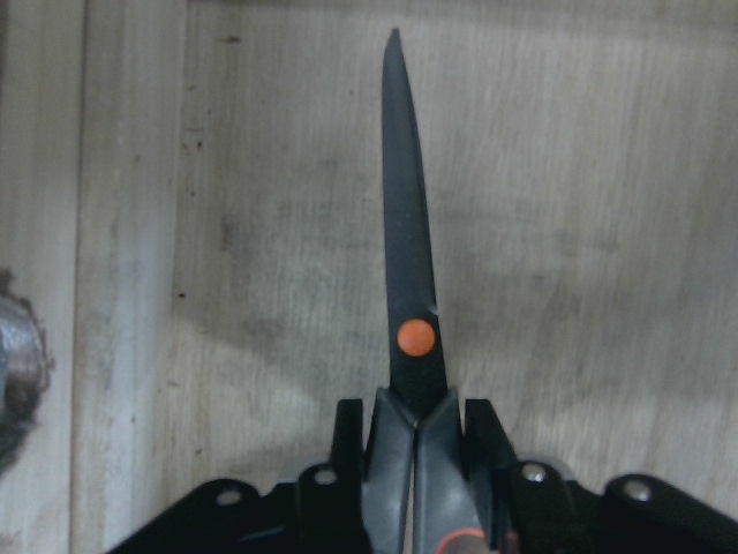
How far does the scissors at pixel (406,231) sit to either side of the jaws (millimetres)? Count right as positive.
-3

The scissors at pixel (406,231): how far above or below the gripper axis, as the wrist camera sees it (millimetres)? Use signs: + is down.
-72

